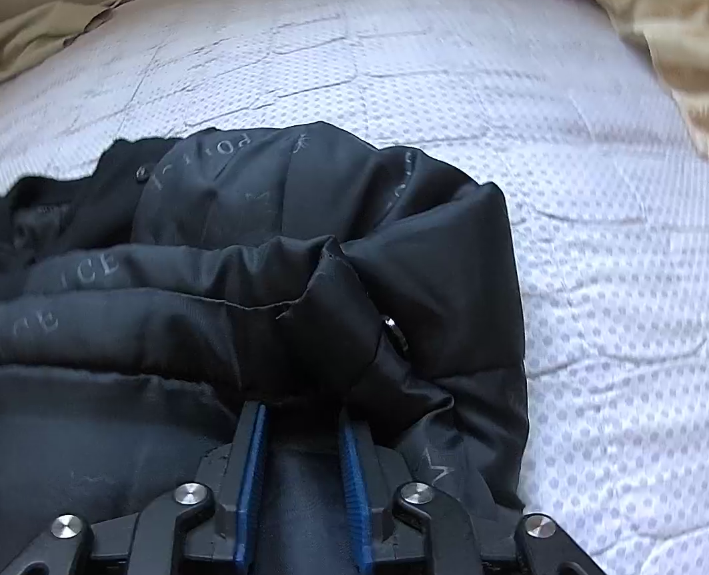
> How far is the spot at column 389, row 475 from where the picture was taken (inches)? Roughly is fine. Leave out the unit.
3
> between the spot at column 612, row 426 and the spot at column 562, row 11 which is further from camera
spot at column 562, row 11
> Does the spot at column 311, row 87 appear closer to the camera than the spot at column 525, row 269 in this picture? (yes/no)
No.
